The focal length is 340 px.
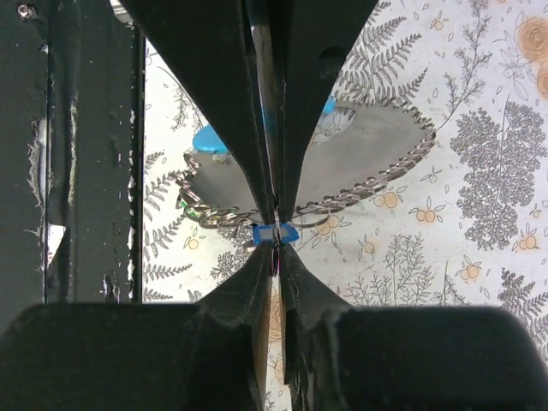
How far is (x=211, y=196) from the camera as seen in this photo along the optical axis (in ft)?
0.534

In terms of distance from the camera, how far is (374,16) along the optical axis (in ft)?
0.903

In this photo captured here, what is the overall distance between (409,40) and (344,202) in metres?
0.197

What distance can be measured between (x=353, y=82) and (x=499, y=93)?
13.0 cm

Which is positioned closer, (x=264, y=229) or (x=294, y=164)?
(x=294, y=164)

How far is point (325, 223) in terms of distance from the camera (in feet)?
0.874

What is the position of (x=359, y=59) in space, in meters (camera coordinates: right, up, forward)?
(0.067, 0.123, 0.273)

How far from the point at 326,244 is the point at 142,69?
0.643 feet

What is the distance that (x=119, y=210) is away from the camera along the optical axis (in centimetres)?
24.9

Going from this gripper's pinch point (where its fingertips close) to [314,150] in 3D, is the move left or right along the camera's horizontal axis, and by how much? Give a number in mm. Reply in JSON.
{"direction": "right", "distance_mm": 22}

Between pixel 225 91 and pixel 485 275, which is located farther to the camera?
pixel 485 275

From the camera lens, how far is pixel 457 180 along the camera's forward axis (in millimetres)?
279

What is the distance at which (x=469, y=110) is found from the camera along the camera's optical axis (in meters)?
0.282

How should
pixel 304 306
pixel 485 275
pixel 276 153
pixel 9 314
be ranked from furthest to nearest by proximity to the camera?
pixel 485 275
pixel 9 314
pixel 276 153
pixel 304 306

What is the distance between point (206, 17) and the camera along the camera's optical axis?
0.061 m

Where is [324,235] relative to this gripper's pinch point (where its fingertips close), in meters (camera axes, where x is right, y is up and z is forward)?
(0.039, -0.002, 0.117)

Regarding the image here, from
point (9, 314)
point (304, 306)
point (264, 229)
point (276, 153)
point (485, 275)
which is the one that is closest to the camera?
point (304, 306)

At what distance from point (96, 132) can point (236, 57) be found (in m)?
0.218

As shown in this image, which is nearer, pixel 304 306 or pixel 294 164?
pixel 304 306

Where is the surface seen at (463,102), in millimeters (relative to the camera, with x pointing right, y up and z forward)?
(158, 91, 282)

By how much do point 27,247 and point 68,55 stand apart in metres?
0.145

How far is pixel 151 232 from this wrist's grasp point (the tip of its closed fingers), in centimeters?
13.9

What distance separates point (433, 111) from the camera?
279mm

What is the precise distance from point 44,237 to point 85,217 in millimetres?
31

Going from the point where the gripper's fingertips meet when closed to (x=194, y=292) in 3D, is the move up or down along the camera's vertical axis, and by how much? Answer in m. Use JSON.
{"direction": "down", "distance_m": 0.045}

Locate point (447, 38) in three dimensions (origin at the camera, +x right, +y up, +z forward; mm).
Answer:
(145, 145, 281)

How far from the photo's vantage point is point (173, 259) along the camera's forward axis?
253mm
